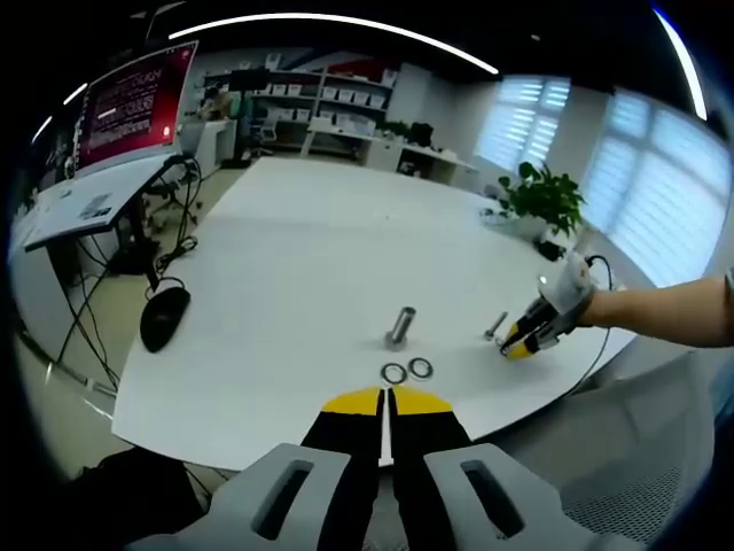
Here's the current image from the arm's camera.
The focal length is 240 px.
So how far away from us is the surface at (x=455, y=319) in this picture in cm?
=> 41.5
Report the point-to-point distance between the surface at (x=455, y=319) and the surface at (x=234, y=332). Use cm.
=> 35.8
the camera and the surface at (x=313, y=146) less than 700 cm apart?
=> yep
For this image, determine the depth of the surface at (x=482, y=330). Use cm.
=> 41.0
Where along the depth axis is the surface at (x=329, y=201), counting from the camera in cm?
=> 68.6
Please tell me the depth of the surface at (x=513, y=421) as seen from the camera. Use cm.
=> 26.7
Could you tell me how far apart the surface at (x=482, y=330) and the surface at (x=513, y=421) really are in cm?
=> 18.2
